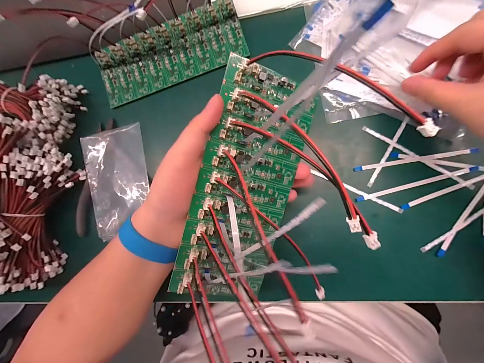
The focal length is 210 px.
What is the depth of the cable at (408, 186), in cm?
21.4
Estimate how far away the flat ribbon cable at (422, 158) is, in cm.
21.6
